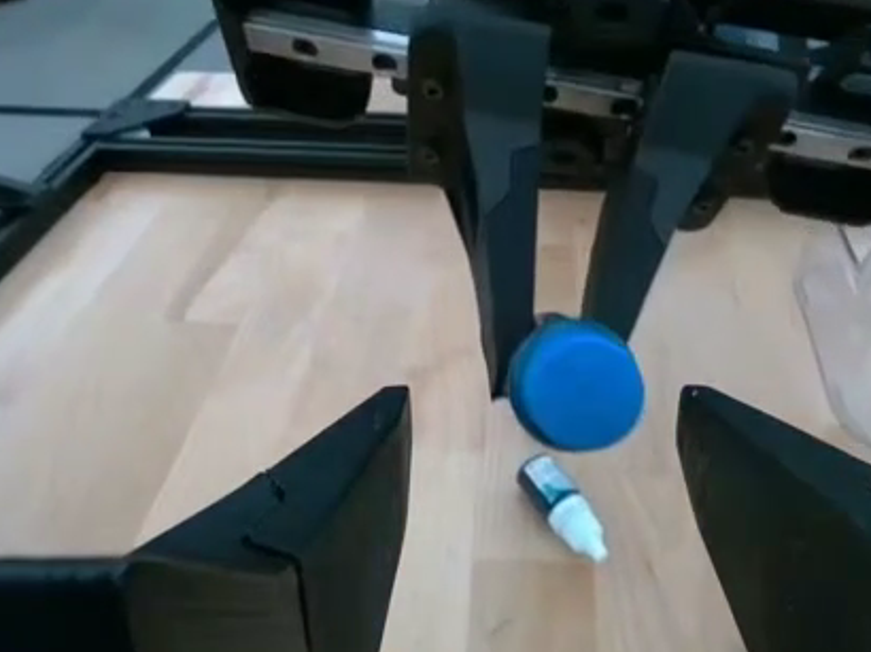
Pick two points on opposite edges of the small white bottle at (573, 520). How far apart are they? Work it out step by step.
True span ~ 4.7 cm
Endpoints: (529, 462), (602, 559)
Apparent span = sqrt((602 - 529)**2 + (559 - 462)**2) = 121 px
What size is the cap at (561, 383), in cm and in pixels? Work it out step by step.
True span ~ 1.9 cm
Endpoints: (508, 383), (642, 383)
Apparent span = 642 - 508 = 134 px
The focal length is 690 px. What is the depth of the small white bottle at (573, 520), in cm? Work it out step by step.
Distance from the camera = focal length * true span / apparent span = 690 * 4.7 / 121 = 26.8 cm
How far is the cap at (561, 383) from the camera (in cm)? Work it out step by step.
Distance from the camera = focal length * true span / apparent span = 690 * 1.9 / 134 = 9.8 cm
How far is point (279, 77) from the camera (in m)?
0.18
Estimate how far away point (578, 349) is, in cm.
9.8
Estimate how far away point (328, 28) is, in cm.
16.3
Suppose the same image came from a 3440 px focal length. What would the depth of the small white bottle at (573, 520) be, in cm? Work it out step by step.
Distance from the camera = focal length * true span / apparent span = 3440 * 4.7 / 121 = 133.6 cm
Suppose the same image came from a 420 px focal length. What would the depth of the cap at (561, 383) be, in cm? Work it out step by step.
Distance from the camera = focal length * true span / apparent span = 420 * 1.9 / 134 = 6.0 cm
